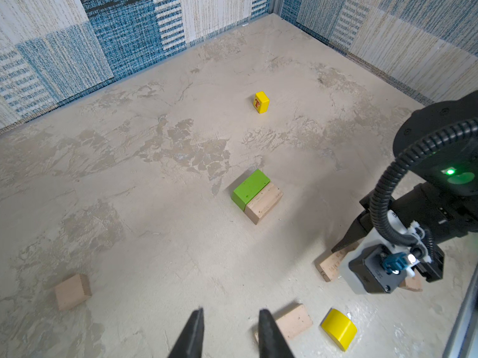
Measured from the camera's view, what's the offset of the tan block @ x=295, y=321 from the small tan cube @ x=72, y=291 in left/right, up/down and forward/back? (Unit: millimetres) Right by 282 mm, then down by 39 mm, then forward by 6 mm
Relative to the small tan cube @ x=72, y=291, which way is the lime-green brick @ x=257, y=181 in the photo: right or left? Right
Does the gripper undershoot the lime-green brick @ x=257, y=181 with its fingertips when it advances 310 mm in its pointing direction? (yes/no) No
To drag the tan block @ x=295, y=321 across to the lime-green brick @ x=257, y=181, does it go up or down in the image? Up
